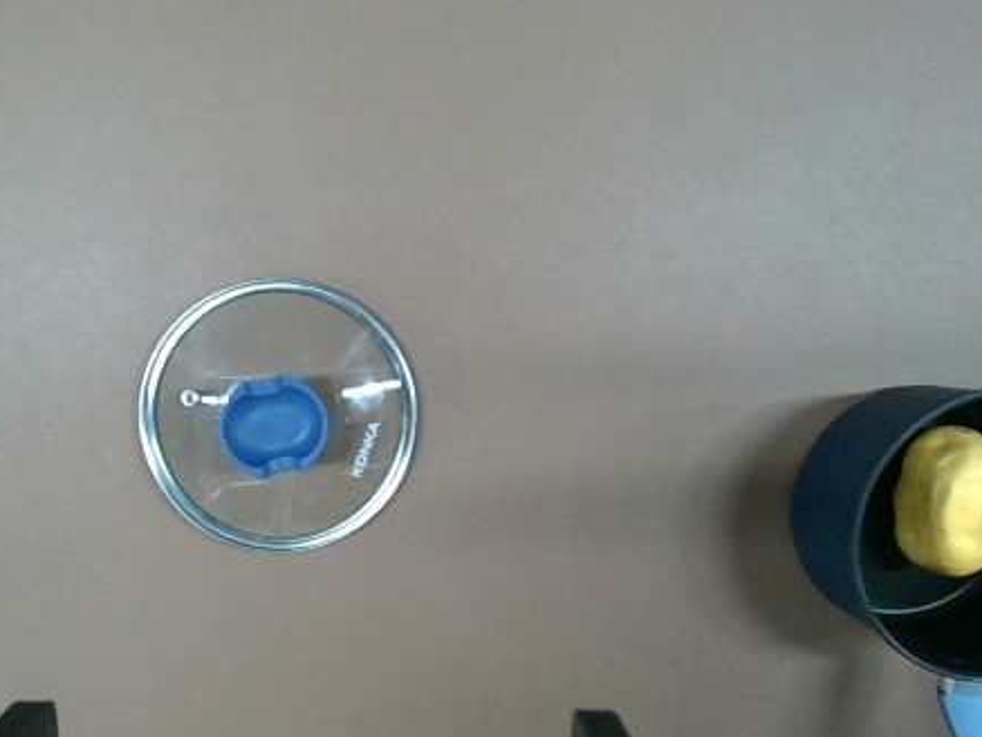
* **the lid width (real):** 174 mm
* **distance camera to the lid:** 488 mm
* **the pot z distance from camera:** 501 mm
